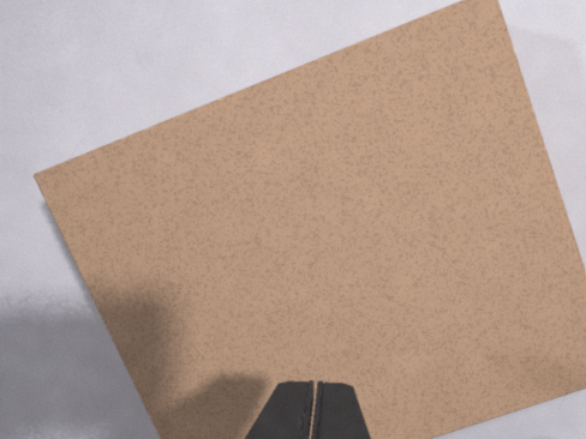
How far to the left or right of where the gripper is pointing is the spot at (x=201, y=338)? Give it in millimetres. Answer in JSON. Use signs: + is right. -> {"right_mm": -42}
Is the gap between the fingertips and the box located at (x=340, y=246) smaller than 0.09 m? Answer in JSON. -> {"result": true}
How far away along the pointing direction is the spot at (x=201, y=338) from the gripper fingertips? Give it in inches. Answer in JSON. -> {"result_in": 2.5}
